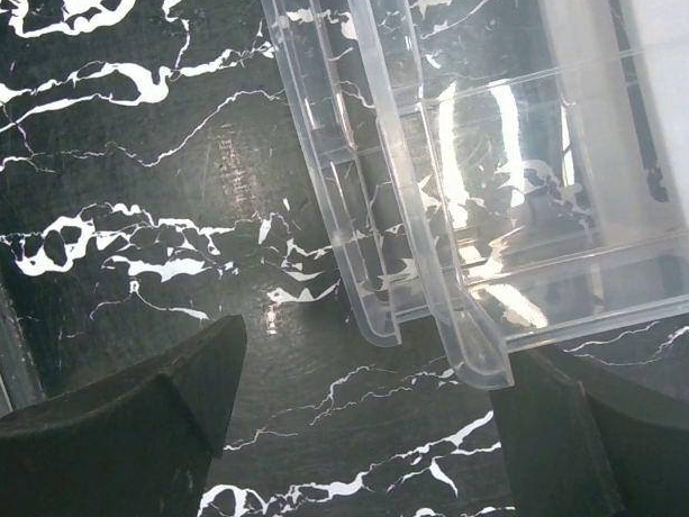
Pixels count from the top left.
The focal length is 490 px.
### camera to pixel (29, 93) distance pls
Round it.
24 cm

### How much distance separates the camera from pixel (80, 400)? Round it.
8 cm

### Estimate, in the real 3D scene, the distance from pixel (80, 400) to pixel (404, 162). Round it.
18 cm

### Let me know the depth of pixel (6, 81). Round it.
24 cm

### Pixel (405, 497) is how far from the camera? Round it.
25 cm

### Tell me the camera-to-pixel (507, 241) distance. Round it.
23 cm

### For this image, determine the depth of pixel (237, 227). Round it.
24 cm

